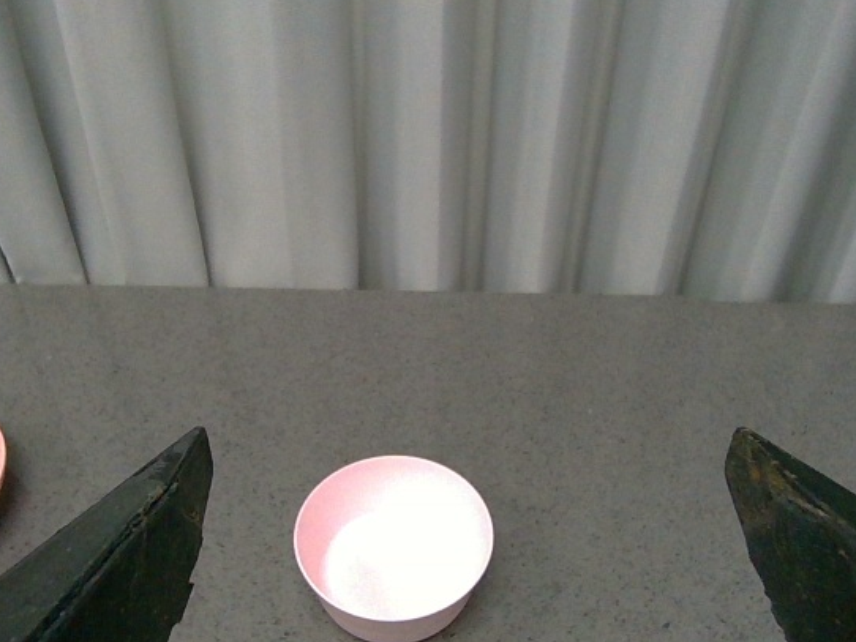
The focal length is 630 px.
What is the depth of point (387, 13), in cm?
59.0
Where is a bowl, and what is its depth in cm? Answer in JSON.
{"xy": [392, 546], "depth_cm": 42.4}
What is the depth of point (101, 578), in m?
0.07
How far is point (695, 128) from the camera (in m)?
0.64
